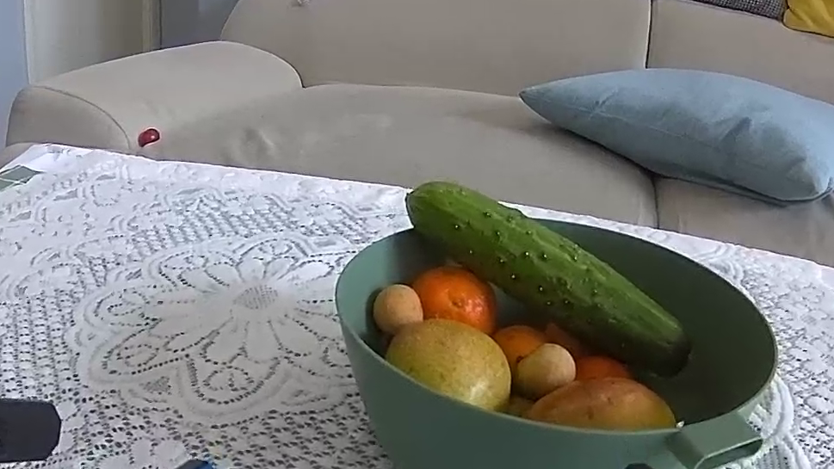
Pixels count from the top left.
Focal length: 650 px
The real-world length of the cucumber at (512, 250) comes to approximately 0.158 metres.
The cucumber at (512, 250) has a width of 0.038 metres.
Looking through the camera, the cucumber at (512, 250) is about 0.306 metres away.
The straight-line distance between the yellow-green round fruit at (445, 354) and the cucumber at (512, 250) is 0.068 metres.
